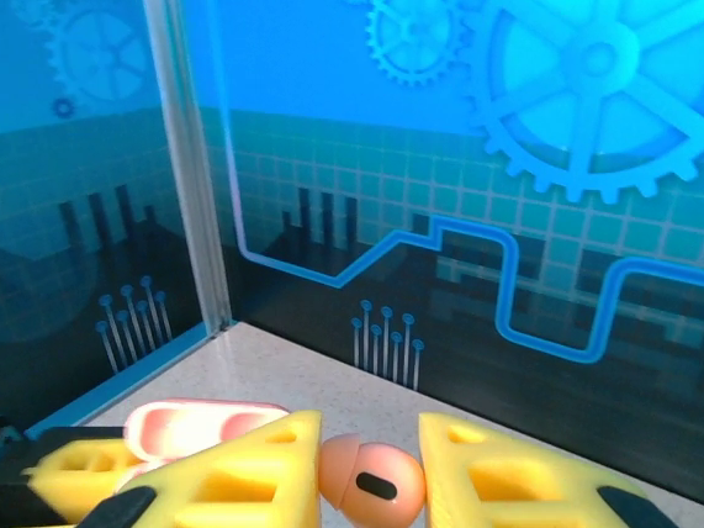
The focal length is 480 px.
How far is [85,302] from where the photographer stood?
75.3cm

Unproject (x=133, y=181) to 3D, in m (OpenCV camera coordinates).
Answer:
(-0.347, -0.131, 0.773)

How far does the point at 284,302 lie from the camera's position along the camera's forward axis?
86.4cm

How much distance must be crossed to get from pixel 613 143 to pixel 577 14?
0.132 meters

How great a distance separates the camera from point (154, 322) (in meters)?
0.872

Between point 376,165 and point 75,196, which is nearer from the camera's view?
point 376,165

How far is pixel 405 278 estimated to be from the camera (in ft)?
2.278

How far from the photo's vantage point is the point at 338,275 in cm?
76.6

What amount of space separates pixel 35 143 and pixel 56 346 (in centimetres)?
29.7

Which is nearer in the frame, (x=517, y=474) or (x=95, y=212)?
(x=517, y=474)

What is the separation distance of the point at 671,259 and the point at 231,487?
54.7 centimetres

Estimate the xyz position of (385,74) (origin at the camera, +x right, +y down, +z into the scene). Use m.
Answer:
(0.041, -0.235, 0.593)

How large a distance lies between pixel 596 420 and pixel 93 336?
75.0 centimetres

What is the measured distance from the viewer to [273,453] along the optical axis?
7.4cm

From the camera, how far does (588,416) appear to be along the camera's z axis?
61.1cm

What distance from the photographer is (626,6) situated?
0.431m

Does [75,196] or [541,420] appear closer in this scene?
[541,420]
